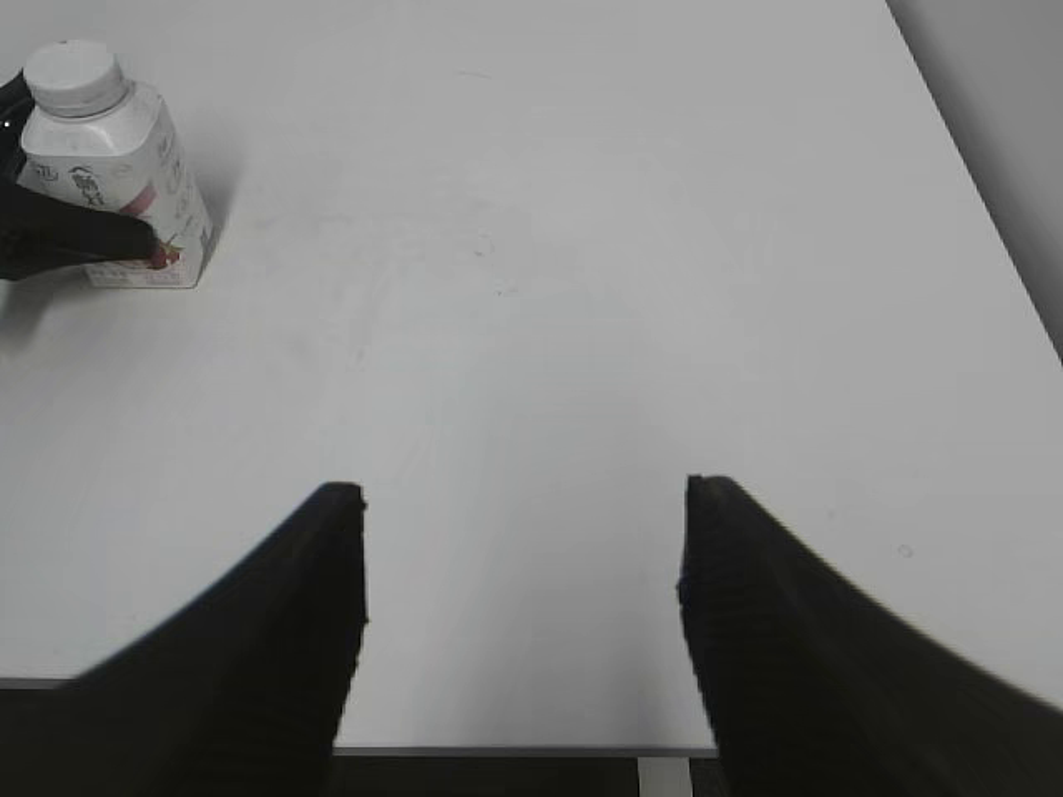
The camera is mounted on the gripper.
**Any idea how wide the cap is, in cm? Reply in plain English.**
Just about 3.9 centimetres.

